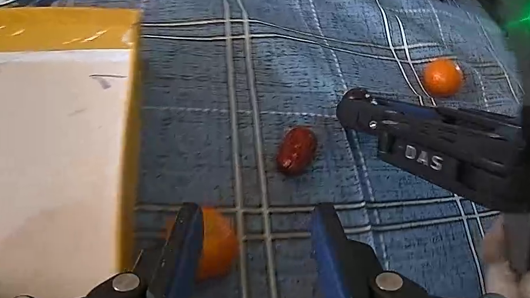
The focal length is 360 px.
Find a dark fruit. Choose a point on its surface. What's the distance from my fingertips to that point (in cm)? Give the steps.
Where the fingertips would meet: pixel (257, 212), depth: about 13.1 cm
Dark fruit: pixel (297, 150), depth: about 20.6 cm
Forward = object depth - fingertip depth = 20.6 - 13.1 = 7.5 cm
Right of the fingertips: about 2.2 cm
Down from the fingertips: about -1.6 cm
Total distance = sqrt(forward^2 + right^2 + down^2) = sqrt(7.5^2 + 2.2^2 + (-1.6)^2) = 8.0 cm
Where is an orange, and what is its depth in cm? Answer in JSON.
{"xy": [443, 74], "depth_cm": 27.4}
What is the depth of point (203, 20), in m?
0.278
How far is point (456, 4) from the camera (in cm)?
40.5
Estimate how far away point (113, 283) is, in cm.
7.4
